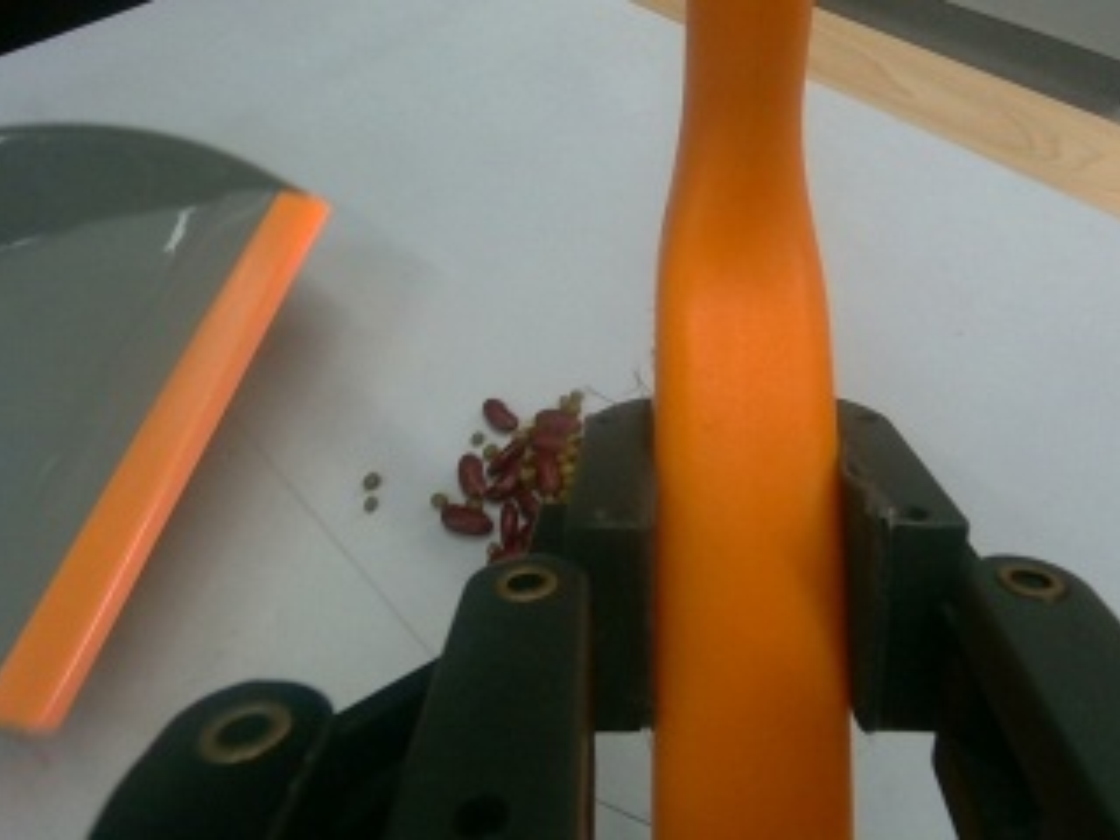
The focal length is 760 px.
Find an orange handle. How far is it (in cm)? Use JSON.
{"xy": [750, 586], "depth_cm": 8.3}
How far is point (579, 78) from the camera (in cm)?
37.8
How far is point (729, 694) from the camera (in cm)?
8.0
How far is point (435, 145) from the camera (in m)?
0.35
